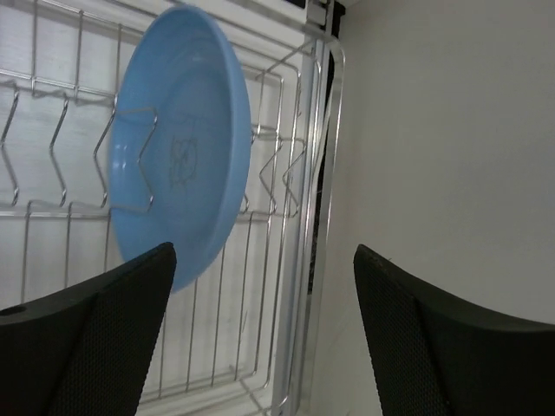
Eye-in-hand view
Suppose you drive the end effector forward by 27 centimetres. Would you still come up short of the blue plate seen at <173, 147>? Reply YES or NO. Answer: NO.
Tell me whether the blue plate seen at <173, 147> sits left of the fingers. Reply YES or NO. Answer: YES.
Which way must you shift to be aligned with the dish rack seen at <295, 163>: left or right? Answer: right
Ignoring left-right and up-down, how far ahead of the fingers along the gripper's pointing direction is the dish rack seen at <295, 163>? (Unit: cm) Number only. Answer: 25.5
